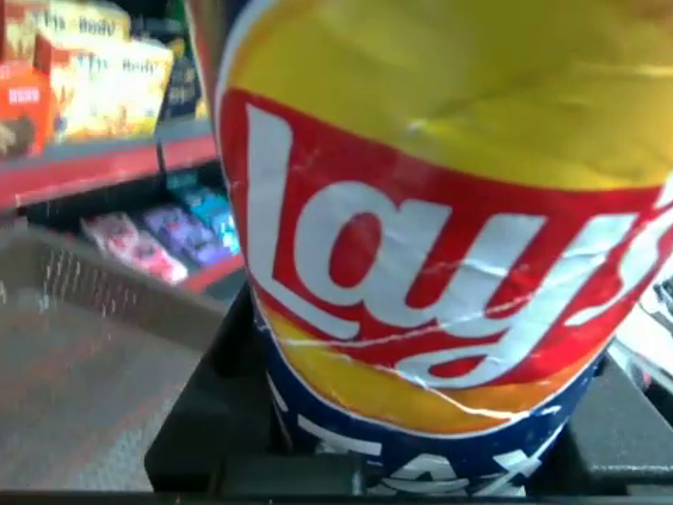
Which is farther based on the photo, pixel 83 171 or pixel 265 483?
pixel 83 171

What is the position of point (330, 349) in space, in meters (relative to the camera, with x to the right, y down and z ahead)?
(-0.001, 0.013, 0.062)

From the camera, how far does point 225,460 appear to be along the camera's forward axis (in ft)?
0.23

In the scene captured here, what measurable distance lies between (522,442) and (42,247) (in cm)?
63.6

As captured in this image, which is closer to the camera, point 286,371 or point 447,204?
point 447,204

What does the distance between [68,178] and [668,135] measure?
0.68 metres

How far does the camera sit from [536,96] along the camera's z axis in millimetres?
41

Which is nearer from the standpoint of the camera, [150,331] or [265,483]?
[265,483]

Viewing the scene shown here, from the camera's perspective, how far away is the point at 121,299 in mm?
595

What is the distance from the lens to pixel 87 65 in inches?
23.08

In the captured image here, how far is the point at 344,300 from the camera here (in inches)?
2.24

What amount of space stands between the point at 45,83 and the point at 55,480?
16.80 inches

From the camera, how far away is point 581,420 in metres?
0.08

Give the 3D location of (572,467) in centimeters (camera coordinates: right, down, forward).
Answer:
(3.8, 3.5, 7.3)

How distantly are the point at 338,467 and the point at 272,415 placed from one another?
16 mm

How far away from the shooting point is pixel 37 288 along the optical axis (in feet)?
1.94

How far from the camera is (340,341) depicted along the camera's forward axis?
0.06 metres

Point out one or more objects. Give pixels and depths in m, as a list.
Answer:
- yellow chips canister (476, 211): 0.047 m
